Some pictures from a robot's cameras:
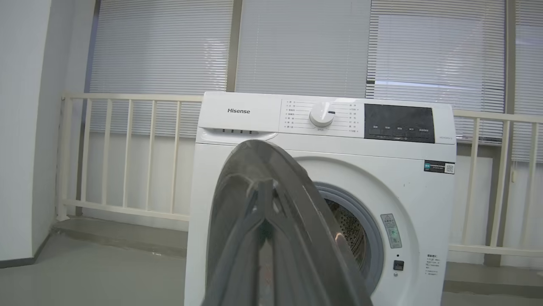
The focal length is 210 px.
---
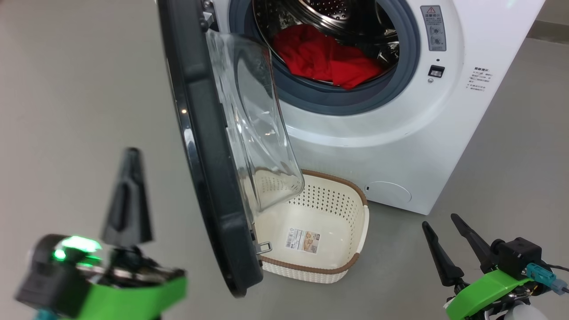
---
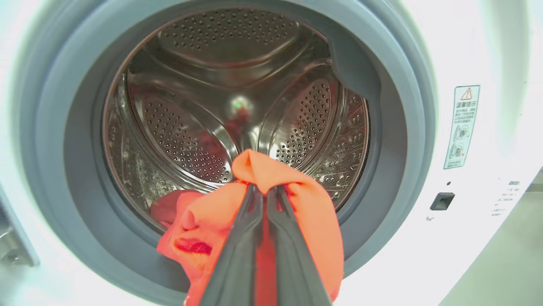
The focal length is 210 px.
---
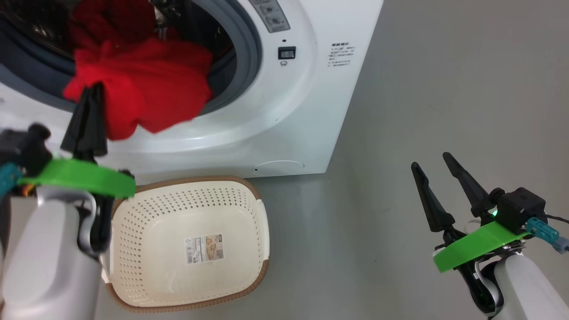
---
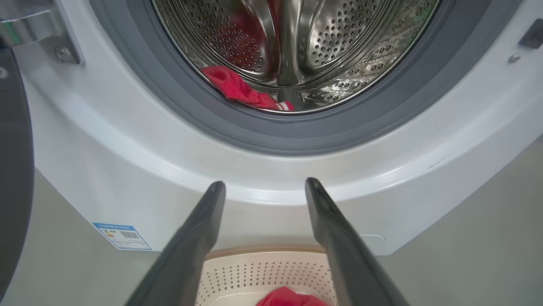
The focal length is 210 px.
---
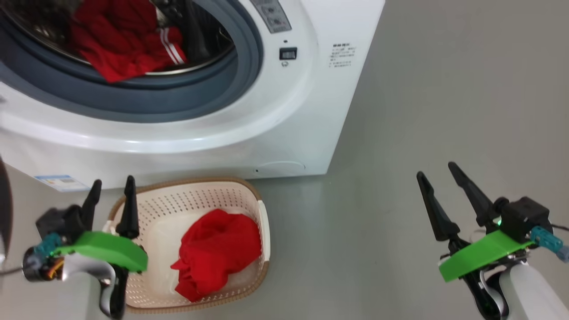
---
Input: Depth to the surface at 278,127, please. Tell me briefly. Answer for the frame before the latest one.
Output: It's 9.3 in away.
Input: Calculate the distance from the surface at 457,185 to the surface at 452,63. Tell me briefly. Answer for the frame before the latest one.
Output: I get 7.2 in.
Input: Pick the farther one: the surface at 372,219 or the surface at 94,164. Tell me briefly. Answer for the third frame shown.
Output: The surface at 372,219 is farther.
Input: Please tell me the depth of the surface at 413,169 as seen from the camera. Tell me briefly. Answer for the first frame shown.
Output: The depth is 16.6 in.
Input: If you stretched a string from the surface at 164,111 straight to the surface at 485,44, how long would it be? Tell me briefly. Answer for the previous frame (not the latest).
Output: I get 11.1 in.
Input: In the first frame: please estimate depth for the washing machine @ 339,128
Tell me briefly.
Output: About 17.5 in from the camera.
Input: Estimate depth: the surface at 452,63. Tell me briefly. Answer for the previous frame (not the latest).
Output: The camera is 6.8 in from the surface at 452,63.
